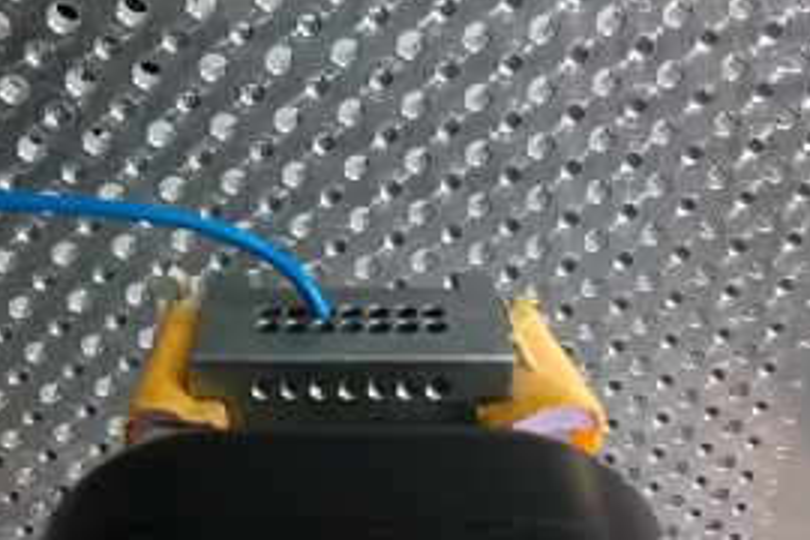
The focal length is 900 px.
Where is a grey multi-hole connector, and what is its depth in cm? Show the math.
Position in the image: (409, 352)
Edges: (192, 356), (510, 348)
Size in pixels = sqrt((510 - 192)^2 + (356 - 348)^2) = 318 px
Physical size: about 4.3 cm
Distance = focal length * physical size / size in pixels = 900 * 4.3 / 318 = 12.2 cm
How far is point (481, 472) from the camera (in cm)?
8.6
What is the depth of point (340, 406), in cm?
12.4
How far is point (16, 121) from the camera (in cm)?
27.8
